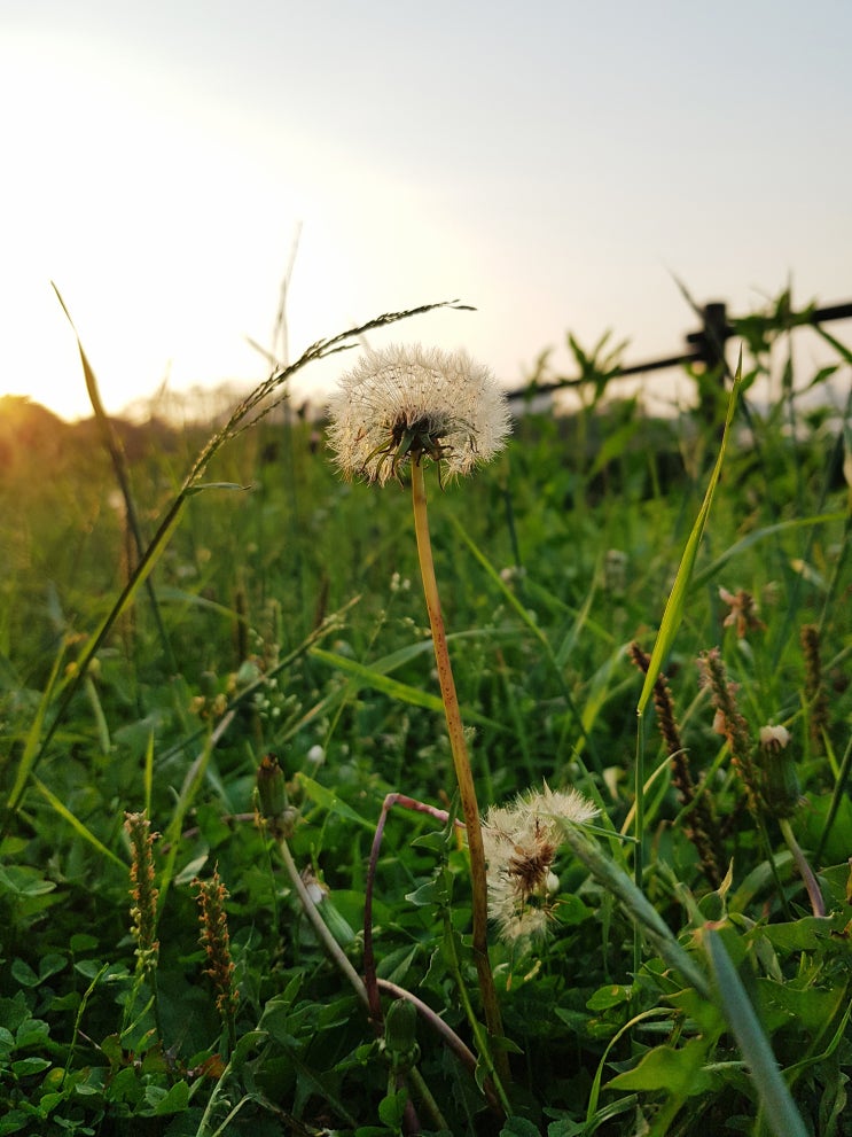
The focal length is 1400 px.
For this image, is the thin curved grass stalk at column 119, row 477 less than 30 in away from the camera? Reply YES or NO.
YES
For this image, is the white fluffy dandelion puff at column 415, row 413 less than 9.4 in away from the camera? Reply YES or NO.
NO
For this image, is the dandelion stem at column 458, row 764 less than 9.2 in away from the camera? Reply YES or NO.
NO
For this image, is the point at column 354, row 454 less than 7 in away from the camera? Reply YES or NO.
NO
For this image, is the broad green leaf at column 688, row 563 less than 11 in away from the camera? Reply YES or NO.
NO
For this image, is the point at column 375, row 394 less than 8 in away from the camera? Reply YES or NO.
NO
